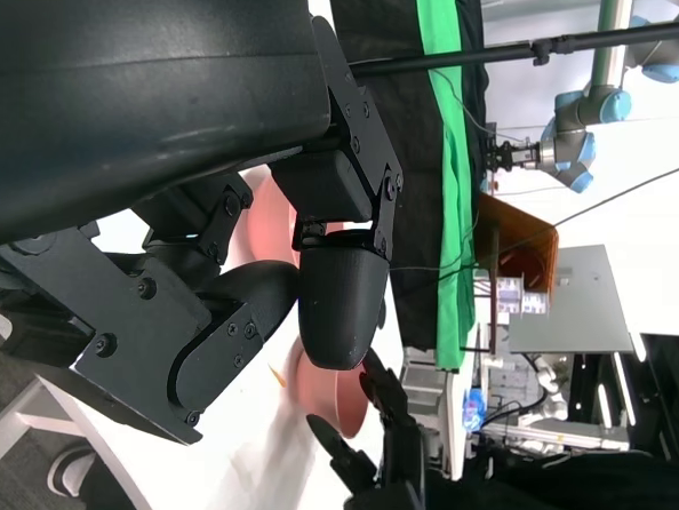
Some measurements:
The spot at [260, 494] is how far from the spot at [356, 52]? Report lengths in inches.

About 28.6 inches.

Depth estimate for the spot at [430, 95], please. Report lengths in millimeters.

The spot at [430, 95] sits about 851 millimeters away.

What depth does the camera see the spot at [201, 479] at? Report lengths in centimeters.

32.2 centimeters.

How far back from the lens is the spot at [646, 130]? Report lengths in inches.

Estimated at 73.0 inches.

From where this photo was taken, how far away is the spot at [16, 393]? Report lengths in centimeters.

Roughly 97.5 centimeters.

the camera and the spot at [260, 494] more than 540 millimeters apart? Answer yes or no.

no

